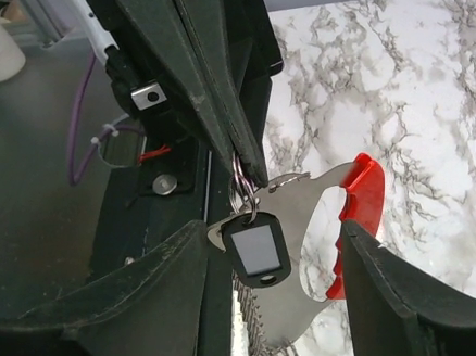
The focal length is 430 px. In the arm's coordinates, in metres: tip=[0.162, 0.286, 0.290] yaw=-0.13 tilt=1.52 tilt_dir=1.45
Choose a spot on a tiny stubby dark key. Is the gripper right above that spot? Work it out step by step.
Tiny stubby dark key: pixel (257, 246)
Going straight down, the gripper lands at: (272, 230)
Error right in the picture ≈ -0.007 m
Error up in the picture ≈ -0.004 m
Picture right, in the arm's axes = (cos(yaw), sin(yaw)) = (cos(-0.13), sin(-0.13)) = (0.992, -0.130)
Picture up, in the arm's axes = (-sin(yaw), cos(yaw)) = (0.130, 0.992)
Move = error right × picture right + error up × picture up = -0.007 × (0.992, -0.130) + (-0.004) × (0.130, 0.992) = (-0.007, -0.003) m
Goal = tip + move = (0.162, 0.286) + (-0.007, -0.003) = (0.155, 0.283) m
Distance to move = √((-0.007)² + (-0.003)²) = 0.008 m
Lined up (within 0.02 m)? 0.008 < 0.02, so yes
